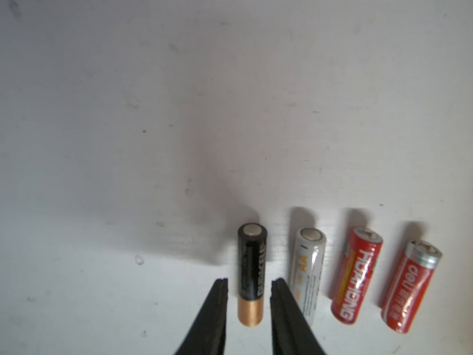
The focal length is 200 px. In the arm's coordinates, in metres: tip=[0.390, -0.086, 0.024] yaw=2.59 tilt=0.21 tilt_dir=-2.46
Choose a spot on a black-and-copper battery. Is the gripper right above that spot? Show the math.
Black-and-copper battery: pixel (252, 233)
Where the gripper would land: (251, 286)
Offset right in the picture ≈ 0.001 m
Offset up in the picture ≈ 0.025 m
Picture right, in the arm's axes = (cos(yaw), sin(yaw)) = (cos(2.59), sin(2.59)) = (-0.852, 0.524)
Picture up, in the arm's axes = (-sin(yaw), cos(yaw)) = (-0.524, -0.852)
Move = offset right × picture right + offset up × picture up = 0.001 × (-0.852, 0.524) + 0.025 × (-0.524, -0.852) = (-0.014, -0.021) m
New position = tip + move = (0.390, -0.086) + (-0.014, -0.021) = (0.376, -0.107) m
Distance to move = √((-0.014)² + (-0.021)²) = 0.025 m
Lined up (within 0.02 m)? 0.025 ≥ 0.02, so no
